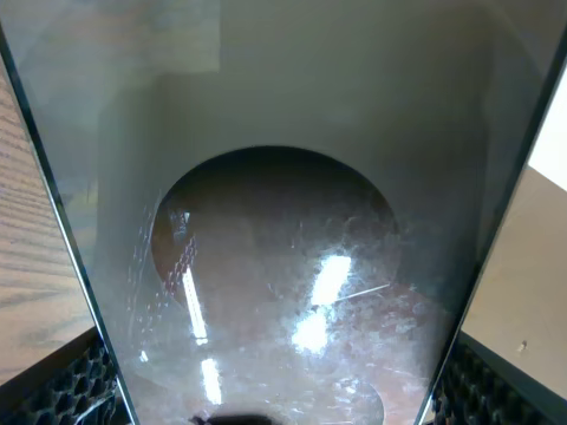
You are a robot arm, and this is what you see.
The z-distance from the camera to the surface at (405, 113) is 6.5 cm.
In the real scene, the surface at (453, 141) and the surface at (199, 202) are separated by 4.7 cm, point to point.
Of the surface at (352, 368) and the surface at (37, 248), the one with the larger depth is the surface at (37, 248).
